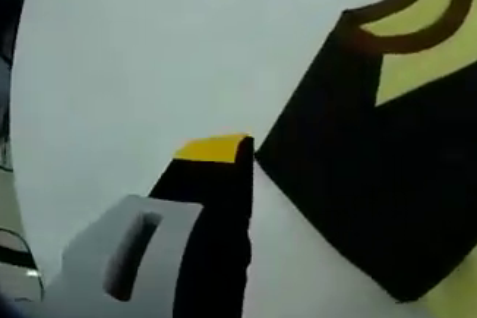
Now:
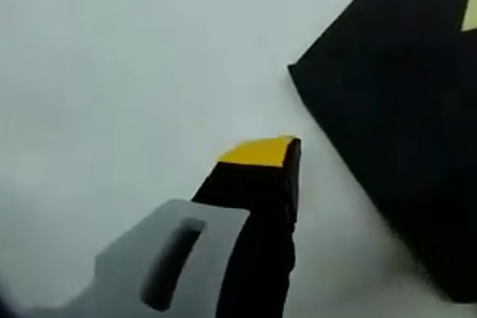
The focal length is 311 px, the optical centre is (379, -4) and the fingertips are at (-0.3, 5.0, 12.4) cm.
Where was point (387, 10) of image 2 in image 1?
[316, 101]
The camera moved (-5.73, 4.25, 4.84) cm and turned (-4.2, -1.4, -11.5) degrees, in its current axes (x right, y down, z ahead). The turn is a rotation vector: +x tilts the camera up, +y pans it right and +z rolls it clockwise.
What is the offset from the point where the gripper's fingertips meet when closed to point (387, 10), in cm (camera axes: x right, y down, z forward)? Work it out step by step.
Match in image 1: (316, 101)
Lens distortion: small
Corrected for the turn = (316, 101) rotated by (4.2, 1.4, 11.5) degrees = (308, 62)
Parallax in x = 308 - 387 = -79 px
Pixels from centre = 308 - 379 = -71 px
Depth = (focal length * move right - pixels from centre * move ahead) / parallax = (311 * (-5.73) - (-71) * 4.84) / (-79) = (-1782.03 - (-343.64)) / (-79) = -1438.39 / (-79) = 18.2 cm
Right of the camera = (x - centre x) * depth / focal length = (387 - 379) * 18.2 / 311 = 0.5 cm
Down from the camera = (y - centre y) * depth / focal length = (10 - (-4)) * 18.2 / 311 = 0.8 cm
From the fingertips = (right, down, depth) - fingertips = (0.5, 0.8, 18.2) - (-0.3, 5.0, 12.4) = (0.8, -4.2, 5.8) cm
Is that point where the fingertips would close? no
